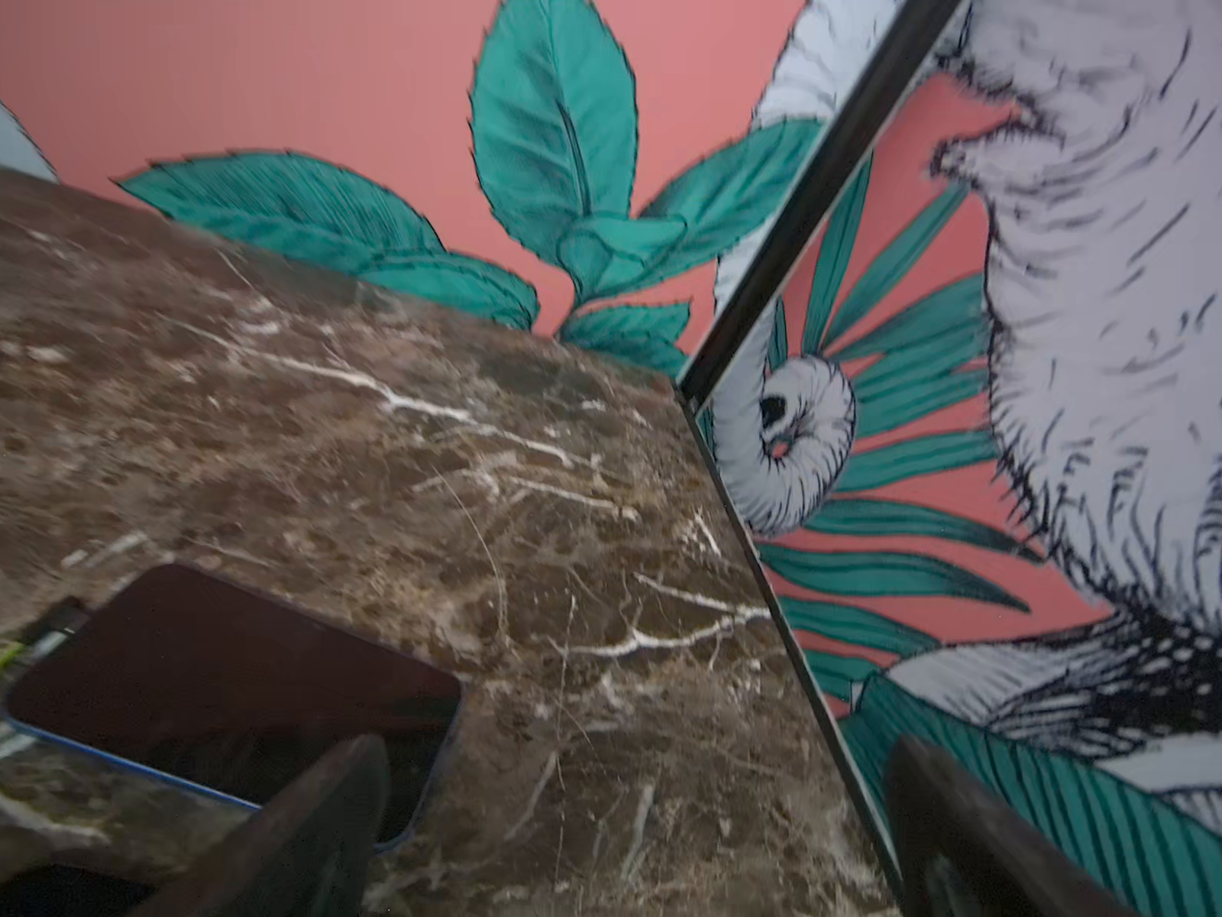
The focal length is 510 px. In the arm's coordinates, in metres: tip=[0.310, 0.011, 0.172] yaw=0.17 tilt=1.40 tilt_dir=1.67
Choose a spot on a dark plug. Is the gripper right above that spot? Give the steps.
Dark plug: at (55, 623)
Going straight down, the gripper lands: below the picture
Offset right in the picture ≈ -0.180 m
Offset up in the picture ≈ 0.079 m
Picture right, in the arm's axes = (cos(yaw), sin(yaw)) = (cos(0.17), sin(0.17)) = (0.986, 0.169)
Picture up, in the arm's axes = (-sin(yaw), cos(yaw)) = (-0.169, 0.986)
Move = offset right · picture right + offset up · picture up = -0.180 · (0.986, 0.169) + 0.079 · (-0.169, 0.986) = (-0.191, 0.047) m
Target = tip + move = (0.310, 0.011) + (-0.191, 0.047) = (0.119, 0.058) m
Length of the move = √((-0.191)² + 0.047²) = 0.197 m
Lined up (within 0.02 m)? 0.197 ≥ 0.02, so no
